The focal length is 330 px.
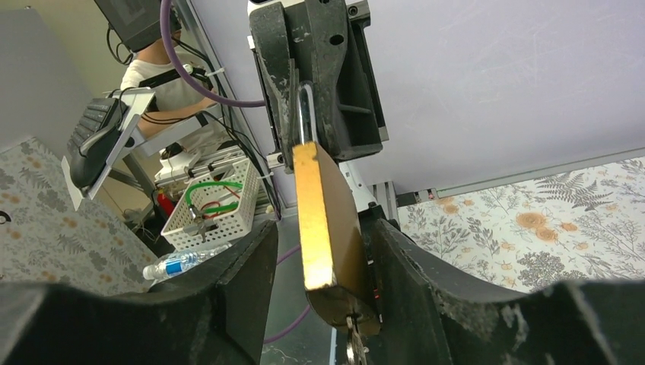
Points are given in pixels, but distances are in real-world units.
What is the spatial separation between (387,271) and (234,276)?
0.173 feet

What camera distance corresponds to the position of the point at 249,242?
0.111 metres

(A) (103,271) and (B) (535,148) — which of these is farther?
(A) (103,271)

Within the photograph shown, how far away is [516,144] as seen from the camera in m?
0.739

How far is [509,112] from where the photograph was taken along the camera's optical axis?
2.304 feet

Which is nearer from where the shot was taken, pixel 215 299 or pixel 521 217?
pixel 215 299

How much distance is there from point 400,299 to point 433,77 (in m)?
0.672

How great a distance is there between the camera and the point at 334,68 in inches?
6.30

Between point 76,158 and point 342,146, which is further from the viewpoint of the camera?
point 76,158

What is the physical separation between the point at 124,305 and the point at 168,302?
0.013 m

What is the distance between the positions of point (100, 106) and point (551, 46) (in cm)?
85.6

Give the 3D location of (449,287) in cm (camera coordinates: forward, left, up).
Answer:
(7.3, -2.8, -2.3)

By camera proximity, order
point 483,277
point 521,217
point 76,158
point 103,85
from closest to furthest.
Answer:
point 76,158 < point 483,277 < point 521,217 < point 103,85

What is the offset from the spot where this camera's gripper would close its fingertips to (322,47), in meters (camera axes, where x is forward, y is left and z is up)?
(0.023, 0.001, 0.091)

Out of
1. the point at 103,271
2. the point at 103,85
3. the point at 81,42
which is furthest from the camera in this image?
the point at 103,85

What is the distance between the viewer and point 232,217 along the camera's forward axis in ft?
2.548

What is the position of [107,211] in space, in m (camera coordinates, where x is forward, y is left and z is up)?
(2.073, 1.386, -0.162)

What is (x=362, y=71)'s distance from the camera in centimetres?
19.6

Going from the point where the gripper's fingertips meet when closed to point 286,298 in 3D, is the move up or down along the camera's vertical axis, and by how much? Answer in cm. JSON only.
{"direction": "down", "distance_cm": 18.7}

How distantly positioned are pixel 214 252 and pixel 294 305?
0.806 feet

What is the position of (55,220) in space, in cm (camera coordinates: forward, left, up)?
(175.9, 146.3, -18.7)

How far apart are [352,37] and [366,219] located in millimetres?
313

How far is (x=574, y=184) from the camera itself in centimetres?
61.3

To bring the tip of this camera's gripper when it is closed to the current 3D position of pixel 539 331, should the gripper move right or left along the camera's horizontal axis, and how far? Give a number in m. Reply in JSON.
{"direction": "right", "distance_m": 0.025}

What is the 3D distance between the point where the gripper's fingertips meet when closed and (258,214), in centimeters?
75.8

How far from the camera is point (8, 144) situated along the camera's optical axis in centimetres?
169.3

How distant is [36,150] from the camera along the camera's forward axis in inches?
70.87
